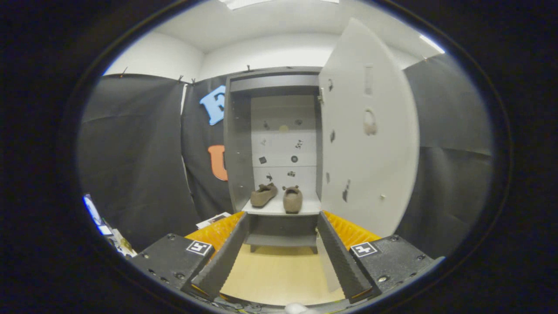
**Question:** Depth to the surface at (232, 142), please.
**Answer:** Maybe 20.9 inches.

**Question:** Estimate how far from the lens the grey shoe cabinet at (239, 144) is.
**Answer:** Its depth is about 23.4 inches.

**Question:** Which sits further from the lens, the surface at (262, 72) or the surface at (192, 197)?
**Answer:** The surface at (192, 197) is farther.

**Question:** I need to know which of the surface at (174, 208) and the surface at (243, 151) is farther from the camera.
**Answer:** I'd go with the surface at (174, 208).

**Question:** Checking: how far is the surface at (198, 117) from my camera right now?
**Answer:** Around 38.7 inches.

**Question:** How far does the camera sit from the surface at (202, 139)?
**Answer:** It's about 38.6 inches away.

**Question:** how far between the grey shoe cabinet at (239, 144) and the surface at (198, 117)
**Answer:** approx 28.8 inches

